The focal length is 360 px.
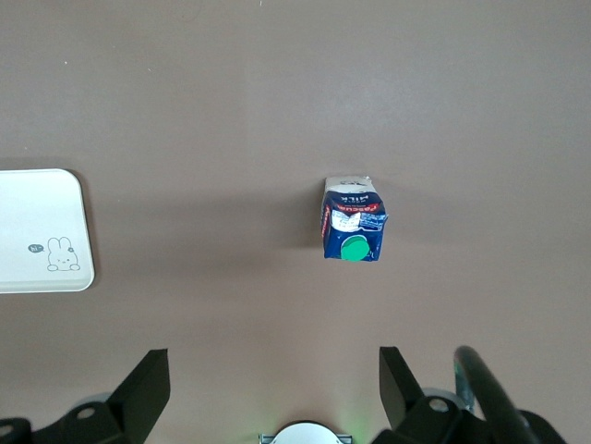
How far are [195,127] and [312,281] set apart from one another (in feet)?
1.091

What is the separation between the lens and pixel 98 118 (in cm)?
58.8

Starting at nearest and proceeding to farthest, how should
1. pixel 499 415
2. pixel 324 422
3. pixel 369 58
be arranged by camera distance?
1. pixel 499 415
2. pixel 369 58
3. pixel 324 422

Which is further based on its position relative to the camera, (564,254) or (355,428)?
(355,428)

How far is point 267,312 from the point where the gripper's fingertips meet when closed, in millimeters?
507

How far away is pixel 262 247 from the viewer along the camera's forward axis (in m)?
0.631

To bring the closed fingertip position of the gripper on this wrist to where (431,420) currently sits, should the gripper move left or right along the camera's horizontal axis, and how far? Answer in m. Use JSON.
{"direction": "right", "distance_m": 0.049}

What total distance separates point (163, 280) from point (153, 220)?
0.112m

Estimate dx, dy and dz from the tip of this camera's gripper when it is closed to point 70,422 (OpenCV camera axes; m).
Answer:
(-0.053, -0.004, -0.064)

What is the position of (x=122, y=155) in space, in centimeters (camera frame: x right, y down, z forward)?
(-29.6, -11.4, 60.0)

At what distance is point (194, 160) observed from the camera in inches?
23.63

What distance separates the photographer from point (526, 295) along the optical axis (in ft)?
2.104

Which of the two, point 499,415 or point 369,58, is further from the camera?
point 369,58

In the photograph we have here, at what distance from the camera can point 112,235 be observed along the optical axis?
631mm

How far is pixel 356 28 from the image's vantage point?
550mm

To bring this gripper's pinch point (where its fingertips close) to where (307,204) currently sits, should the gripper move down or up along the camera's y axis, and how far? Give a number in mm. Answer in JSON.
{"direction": "up", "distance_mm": 91}

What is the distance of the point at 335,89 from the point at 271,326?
0.429 metres

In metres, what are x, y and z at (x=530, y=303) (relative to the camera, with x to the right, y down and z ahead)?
(0.424, 0.146, 0.645)

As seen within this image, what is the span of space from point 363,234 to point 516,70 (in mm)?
398

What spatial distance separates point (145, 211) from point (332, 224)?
37.0 cm

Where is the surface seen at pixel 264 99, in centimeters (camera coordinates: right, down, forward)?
(-5.3, -20.0, 57.7)

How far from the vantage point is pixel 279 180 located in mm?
605

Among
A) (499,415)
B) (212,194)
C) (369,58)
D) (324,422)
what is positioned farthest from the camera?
(324,422)

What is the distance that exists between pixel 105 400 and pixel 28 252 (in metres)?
0.672

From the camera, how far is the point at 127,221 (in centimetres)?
62.5

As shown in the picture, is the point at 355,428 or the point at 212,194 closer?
the point at 212,194

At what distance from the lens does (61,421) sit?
10.2cm
